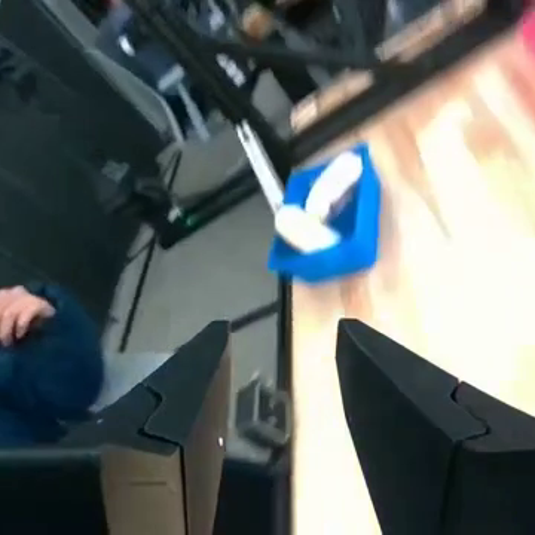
Which way should I jog the tool to line it up with the blue basket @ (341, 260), left or right? right
Tell me the distance from the viewpoint to the blue basket. Use centimetres. Digits only. 51
